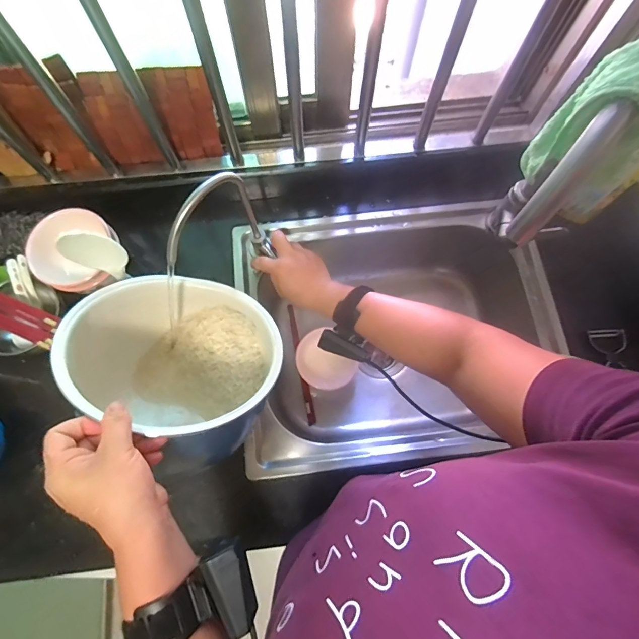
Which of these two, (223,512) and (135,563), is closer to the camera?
(135,563)

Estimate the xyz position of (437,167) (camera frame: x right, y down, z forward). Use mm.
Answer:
(198, -255, 654)

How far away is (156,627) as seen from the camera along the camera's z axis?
0.28 m

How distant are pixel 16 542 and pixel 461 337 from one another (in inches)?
24.15

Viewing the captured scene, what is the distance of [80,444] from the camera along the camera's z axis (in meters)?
0.34

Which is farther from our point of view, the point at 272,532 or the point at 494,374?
the point at 272,532

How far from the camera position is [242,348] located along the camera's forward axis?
529mm

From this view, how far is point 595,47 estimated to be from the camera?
498 millimetres

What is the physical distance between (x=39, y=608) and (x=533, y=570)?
1014mm

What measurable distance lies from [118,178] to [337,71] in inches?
15.07

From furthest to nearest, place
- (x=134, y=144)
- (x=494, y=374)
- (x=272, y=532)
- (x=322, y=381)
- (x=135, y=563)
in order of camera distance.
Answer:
(x=322, y=381)
(x=134, y=144)
(x=272, y=532)
(x=494, y=374)
(x=135, y=563)

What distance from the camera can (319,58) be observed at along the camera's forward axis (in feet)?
1.93

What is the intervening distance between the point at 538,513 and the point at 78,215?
632 mm

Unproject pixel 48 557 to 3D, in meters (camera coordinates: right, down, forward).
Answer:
(-0.365, 0.321, 0.527)

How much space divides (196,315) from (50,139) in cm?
36.0

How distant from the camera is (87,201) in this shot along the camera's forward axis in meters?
0.67

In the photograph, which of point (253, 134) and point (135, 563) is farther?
point (253, 134)

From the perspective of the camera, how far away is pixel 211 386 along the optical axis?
543 mm

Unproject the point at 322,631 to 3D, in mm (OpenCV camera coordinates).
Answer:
(2, 182, 228)

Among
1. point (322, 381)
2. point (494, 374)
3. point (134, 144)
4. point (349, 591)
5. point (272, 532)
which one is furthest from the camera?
point (322, 381)

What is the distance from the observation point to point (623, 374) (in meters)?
0.27

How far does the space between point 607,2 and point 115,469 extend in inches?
29.87

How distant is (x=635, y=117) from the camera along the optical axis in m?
0.29
